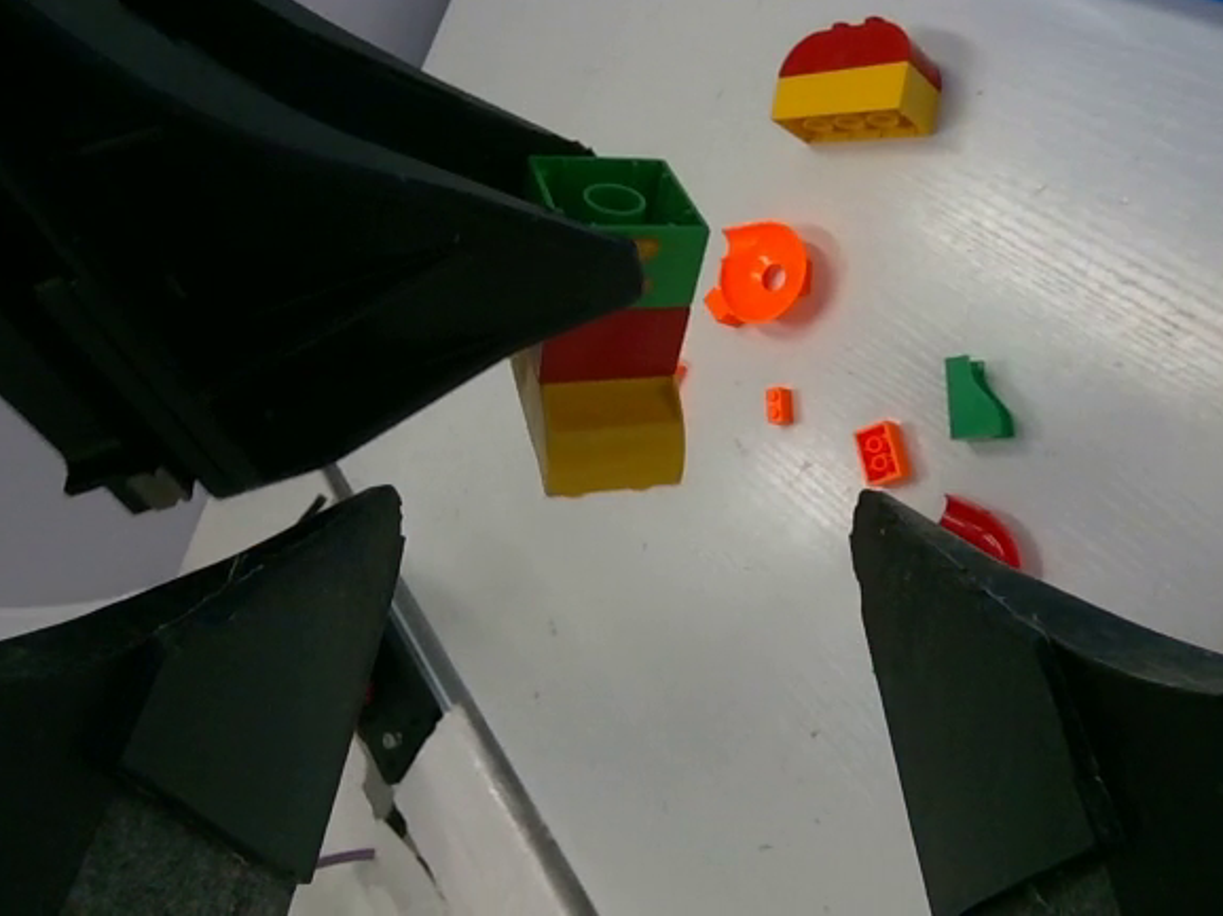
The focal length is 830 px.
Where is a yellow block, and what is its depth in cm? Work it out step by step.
Pixel: (870, 102)
Edge pixels: (772, 110), (939, 96)
Size in the image = √((939 − 772)² + (110 − 96)²) = 168 px
Real size ≈ 7.0 cm
Depth = focal length × real size ÷ size in the image = 830 × 7.0 ÷ 168 = 34.6 cm
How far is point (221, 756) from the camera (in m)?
0.089
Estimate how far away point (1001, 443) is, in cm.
31.8
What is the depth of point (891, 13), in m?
0.374
